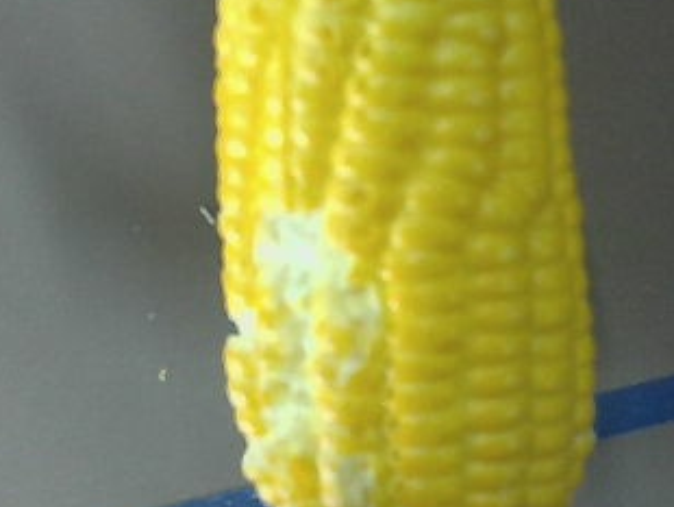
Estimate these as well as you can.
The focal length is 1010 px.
Please tell me the depth of the point at [377, 497] as seen from the camera. Round it.
Answer: 5 in.
Compute the depth of the point at [466, 107] in camera coordinates. Round it.
Answer: 4 in.
Check whether the distance from the camera to the point at [355, 351] is below 3 in.
Answer: No.
What distance separates the point at [355, 351] from the point at [446, 138]? Round it.
Answer: 1 in.
